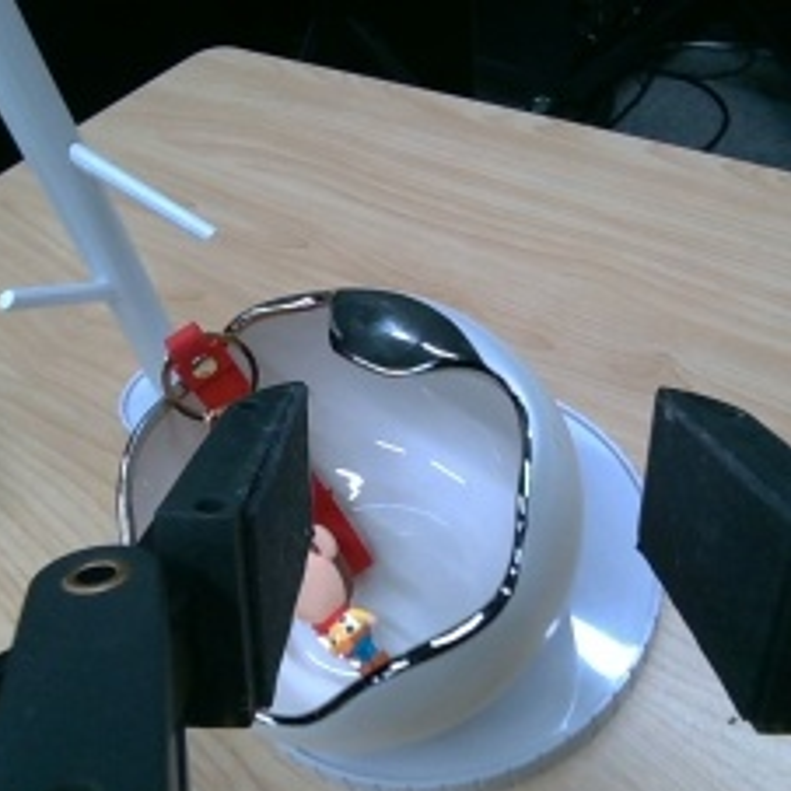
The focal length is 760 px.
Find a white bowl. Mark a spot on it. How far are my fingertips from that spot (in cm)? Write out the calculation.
Where the fingertips would meet: at (475, 464), depth ≈ 11.2 cm
White bowl: at (439, 439), depth ≈ 25.2 cm
Ahead = object depth − fingertip depth = 25.2 − 11.2 = 14.0 cm
Right of the fingertips ≈ -0.1 cm
Down from the fingertips ≈ 0.0 cm
Straight-line distance = √(ahead² + right² + down²) = √(14.0² + (-0.1)² + 0.0²) = 14.0 cm
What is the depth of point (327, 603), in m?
0.23
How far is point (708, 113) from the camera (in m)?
1.57
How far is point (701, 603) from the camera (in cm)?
8.9
